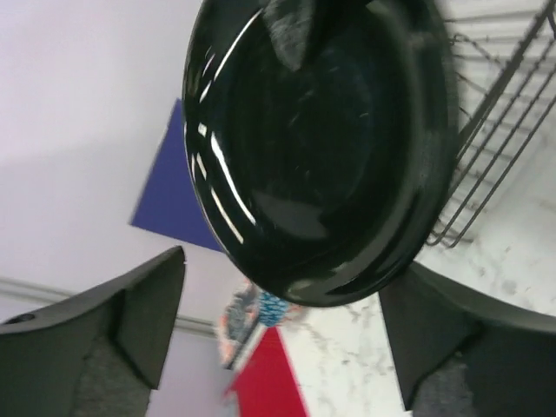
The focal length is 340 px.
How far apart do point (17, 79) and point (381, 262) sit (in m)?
0.713

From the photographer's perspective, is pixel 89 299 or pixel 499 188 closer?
pixel 89 299

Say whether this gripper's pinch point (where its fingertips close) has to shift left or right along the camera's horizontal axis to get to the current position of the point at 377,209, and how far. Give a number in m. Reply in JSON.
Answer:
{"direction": "right", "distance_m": 0.036}

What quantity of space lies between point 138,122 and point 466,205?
58.3 cm

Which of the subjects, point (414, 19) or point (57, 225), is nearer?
point (414, 19)

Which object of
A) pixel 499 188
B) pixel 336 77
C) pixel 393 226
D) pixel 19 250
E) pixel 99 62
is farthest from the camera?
pixel 19 250

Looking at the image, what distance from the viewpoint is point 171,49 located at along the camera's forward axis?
62.1 cm

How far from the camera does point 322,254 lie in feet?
0.467

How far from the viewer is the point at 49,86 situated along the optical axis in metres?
0.593

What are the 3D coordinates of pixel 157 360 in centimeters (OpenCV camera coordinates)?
(-4.3, 5.1, 11.5)

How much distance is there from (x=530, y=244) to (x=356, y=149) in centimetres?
27.8

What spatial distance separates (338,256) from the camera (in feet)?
0.438

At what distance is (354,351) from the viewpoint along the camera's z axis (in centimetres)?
46.8

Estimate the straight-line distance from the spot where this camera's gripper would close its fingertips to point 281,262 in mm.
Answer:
10

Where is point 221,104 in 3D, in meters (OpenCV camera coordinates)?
(-0.032, -0.055, 0.176)

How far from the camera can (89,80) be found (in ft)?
1.984

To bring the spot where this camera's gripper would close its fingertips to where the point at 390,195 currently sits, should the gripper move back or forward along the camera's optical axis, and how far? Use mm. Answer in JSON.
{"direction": "back", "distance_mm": 34}

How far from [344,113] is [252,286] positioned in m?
0.678

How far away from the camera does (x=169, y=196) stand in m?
0.699

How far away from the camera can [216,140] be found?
18.2 centimetres

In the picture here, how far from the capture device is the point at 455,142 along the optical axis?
0.096 m

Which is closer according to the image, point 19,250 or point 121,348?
point 121,348

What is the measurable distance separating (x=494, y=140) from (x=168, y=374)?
0.753 metres

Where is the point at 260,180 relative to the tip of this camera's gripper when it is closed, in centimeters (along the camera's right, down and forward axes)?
(-1.0, -3.4, 2.6)

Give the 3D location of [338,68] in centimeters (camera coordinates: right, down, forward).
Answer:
(2.2, -5.6, 13.5)

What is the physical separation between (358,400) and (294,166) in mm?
390

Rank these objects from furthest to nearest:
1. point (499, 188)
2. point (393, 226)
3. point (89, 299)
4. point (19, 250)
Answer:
point (19, 250) > point (499, 188) > point (393, 226) > point (89, 299)
